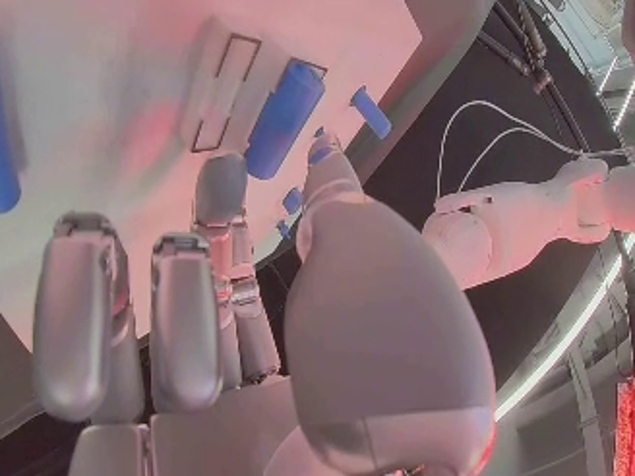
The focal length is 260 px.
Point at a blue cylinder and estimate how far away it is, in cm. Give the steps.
Position in the image: (283, 117)
Endpoints: (263, 110), (299, 130)
Span in the image = √((299 − 263)² + (130 − 110)²) = 41 px
Real span ≈ 2.2 cm
Depth = focal length × real span ÷ span in the image = 260 × 2.2 ÷ 41 = 14.0 cm
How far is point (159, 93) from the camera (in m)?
0.101
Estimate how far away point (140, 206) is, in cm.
14.3
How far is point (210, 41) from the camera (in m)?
0.099
